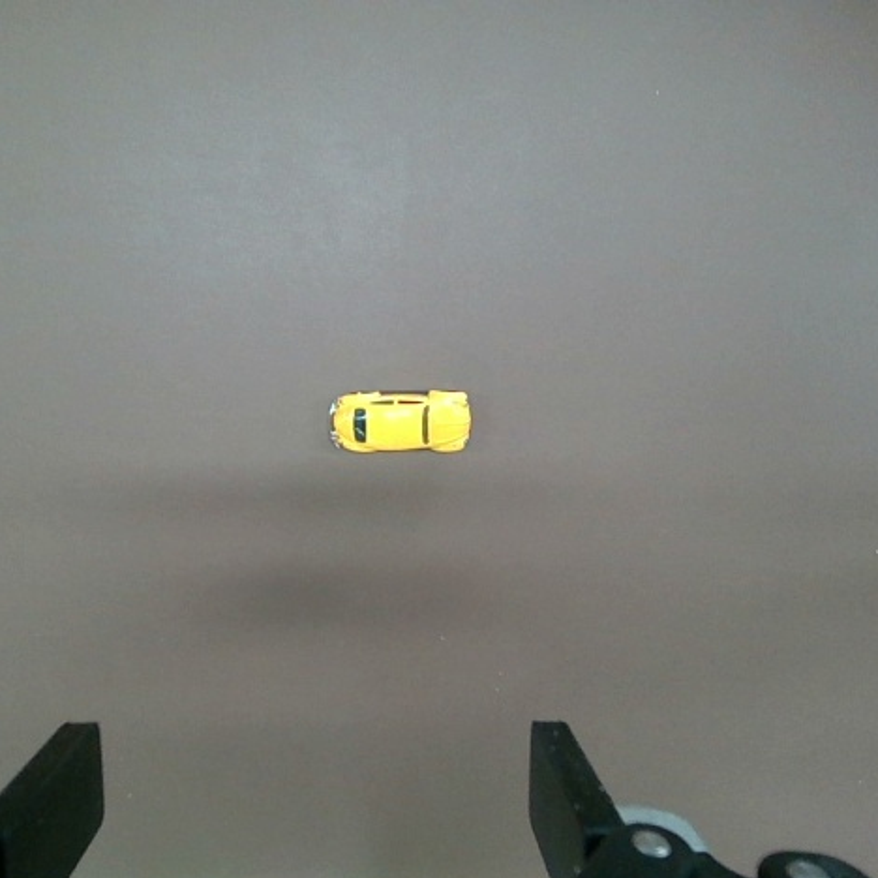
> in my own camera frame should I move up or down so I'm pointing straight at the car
Up.
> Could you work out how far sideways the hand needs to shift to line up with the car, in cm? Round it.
Right 4 centimetres.
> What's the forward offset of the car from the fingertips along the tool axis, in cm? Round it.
39 centimetres.
